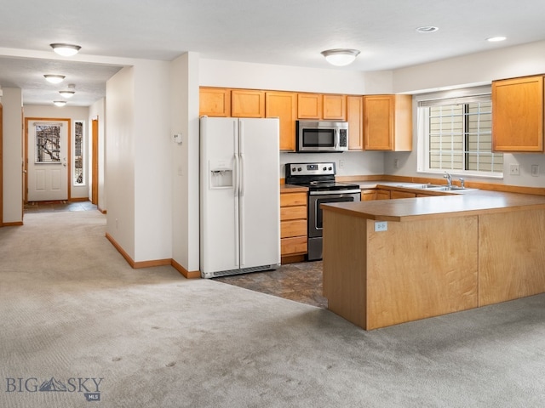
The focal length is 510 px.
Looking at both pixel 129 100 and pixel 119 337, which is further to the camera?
pixel 129 100

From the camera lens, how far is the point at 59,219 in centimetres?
924

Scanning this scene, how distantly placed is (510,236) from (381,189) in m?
2.14

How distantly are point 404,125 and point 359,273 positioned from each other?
3369 millimetres

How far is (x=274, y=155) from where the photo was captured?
543cm

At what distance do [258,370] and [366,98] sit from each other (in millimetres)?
4356

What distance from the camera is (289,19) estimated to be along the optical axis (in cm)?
382

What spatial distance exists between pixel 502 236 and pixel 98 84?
6.23 m

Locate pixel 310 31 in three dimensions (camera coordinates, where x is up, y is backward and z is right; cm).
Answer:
(142, -423, 31)

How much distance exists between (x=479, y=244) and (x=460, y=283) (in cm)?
35

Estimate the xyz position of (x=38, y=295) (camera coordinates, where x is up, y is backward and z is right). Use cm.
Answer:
(-81, -457, -207)

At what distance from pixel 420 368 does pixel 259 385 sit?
0.95m

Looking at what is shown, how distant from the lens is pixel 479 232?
160 inches

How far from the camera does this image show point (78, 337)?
351 centimetres

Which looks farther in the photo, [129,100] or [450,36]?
[129,100]

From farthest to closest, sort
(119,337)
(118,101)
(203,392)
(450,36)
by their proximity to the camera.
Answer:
1. (118,101)
2. (450,36)
3. (119,337)
4. (203,392)

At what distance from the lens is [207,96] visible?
5551 mm

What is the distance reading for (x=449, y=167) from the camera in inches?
251

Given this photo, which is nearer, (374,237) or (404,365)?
(404,365)

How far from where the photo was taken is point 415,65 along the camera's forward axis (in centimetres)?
603

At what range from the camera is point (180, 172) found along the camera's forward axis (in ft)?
17.7

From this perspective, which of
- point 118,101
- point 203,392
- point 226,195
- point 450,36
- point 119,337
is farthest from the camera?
point 118,101

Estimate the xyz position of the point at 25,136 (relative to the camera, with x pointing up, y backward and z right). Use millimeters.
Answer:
(1528, -11625, -5584)
